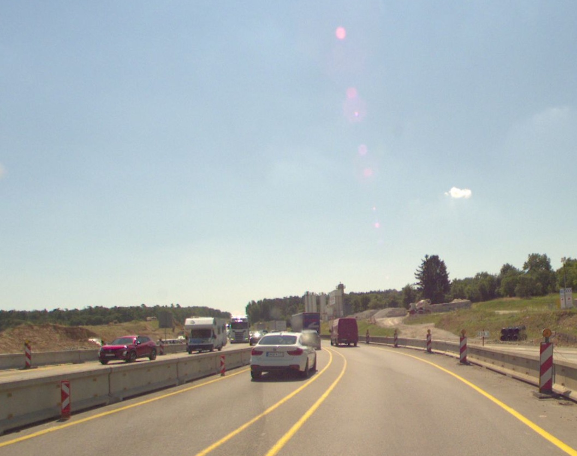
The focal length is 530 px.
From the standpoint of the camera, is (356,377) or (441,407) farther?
(356,377)

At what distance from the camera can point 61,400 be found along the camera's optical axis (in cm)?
1028

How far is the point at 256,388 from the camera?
1401 centimetres

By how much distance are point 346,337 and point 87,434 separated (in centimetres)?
3956

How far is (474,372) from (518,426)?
10089mm

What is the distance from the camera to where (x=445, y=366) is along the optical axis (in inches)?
775

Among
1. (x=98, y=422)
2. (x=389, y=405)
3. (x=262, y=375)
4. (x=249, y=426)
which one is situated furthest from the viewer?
(x=262, y=375)

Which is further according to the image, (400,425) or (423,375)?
(423,375)

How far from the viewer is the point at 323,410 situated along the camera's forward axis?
9.61m

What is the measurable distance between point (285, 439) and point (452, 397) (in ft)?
16.8

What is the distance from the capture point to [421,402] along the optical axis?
10.2 metres

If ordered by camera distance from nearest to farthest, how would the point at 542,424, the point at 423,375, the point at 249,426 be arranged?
the point at 542,424
the point at 249,426
the point at 423,375

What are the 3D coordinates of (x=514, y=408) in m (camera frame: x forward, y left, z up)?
(8.80, -4.15, -3.21)

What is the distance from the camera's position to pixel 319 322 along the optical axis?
7720cm

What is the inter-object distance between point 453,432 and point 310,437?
2049mm

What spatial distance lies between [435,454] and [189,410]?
5.75 metres

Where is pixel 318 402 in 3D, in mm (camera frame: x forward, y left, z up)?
(10650, -630, -3542)

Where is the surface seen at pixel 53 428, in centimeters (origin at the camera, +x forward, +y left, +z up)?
(897, 369, -320)

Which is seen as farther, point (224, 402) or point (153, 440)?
point (224, 402)

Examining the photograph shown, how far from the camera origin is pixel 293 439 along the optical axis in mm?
7076

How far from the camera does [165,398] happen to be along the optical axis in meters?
12.4

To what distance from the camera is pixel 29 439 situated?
26.7ft

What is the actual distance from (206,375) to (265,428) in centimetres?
1135
